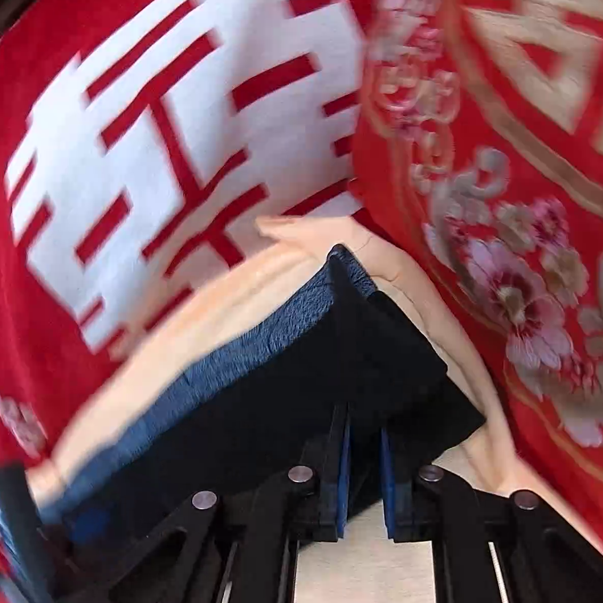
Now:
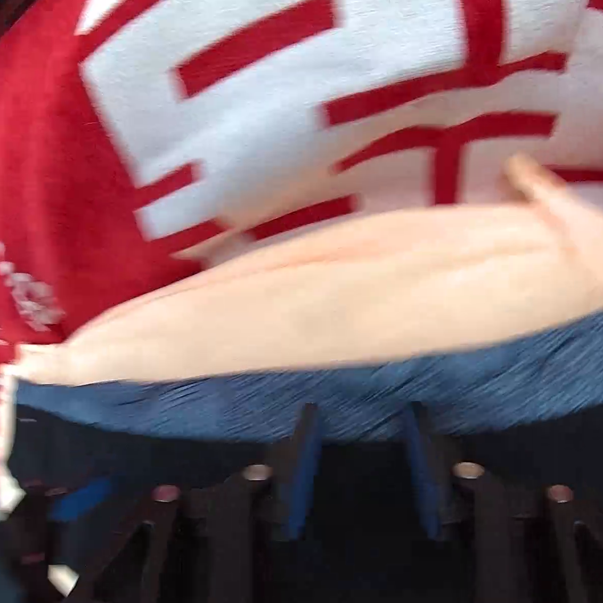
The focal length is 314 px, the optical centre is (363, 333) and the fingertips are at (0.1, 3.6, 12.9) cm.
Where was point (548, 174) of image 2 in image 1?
[283, 217]
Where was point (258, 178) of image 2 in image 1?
[131, 296]
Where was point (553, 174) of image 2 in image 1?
[287, 215]
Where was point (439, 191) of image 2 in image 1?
[227, 259]
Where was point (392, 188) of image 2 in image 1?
[205, 270]
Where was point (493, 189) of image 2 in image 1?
[260, 242]
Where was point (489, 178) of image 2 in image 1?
[254, 237]
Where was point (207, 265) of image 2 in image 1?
[130, 358]
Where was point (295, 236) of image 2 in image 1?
[167, 321]
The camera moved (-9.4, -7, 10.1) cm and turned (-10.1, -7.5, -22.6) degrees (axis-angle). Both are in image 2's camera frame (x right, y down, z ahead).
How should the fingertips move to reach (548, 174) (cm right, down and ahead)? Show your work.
In image 1: (283, 217)
Lens distortion: too large to triangulate
Depth ≈ 14.5 cm
Right of the camera ≈ 11.1 cm
Down from the camera ≈ -9.5 cm
From the fingertips = (right, down, depth) - fingertips = (11.1, -9.5, 14.5) - (0.1, 3.6, 12.9) = (11.0, -13.1, 1.6) cm
Would closing now pinch that exact spot? no
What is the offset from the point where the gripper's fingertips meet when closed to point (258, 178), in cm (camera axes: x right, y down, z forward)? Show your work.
In image 1: (131, 296)
Lens distortion: too large to triangulate
Depth ≈ 14.2 cm
Right of the camera ≈ -5.5 cm
Down from the camera ≈ -8.0 cm
From the fingertips = (right, down, depth) - fingertips = (-5.5, -8.0, 14.2) - (0.1, 3.6, 12.9) = (-5.6, -11.6, 1.3) cm
Would closing now pinch that exact spot? no
